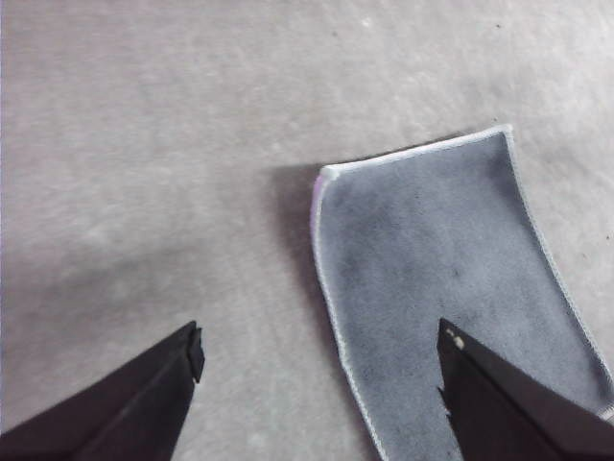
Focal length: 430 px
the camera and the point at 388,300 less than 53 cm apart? yes
